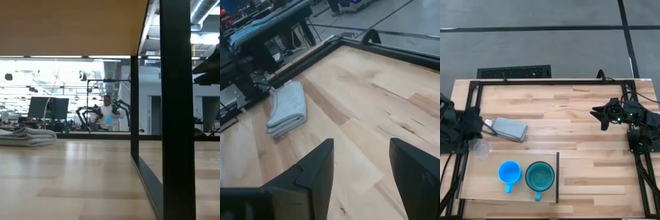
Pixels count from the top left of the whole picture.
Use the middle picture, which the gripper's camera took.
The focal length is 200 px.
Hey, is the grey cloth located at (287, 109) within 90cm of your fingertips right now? yes
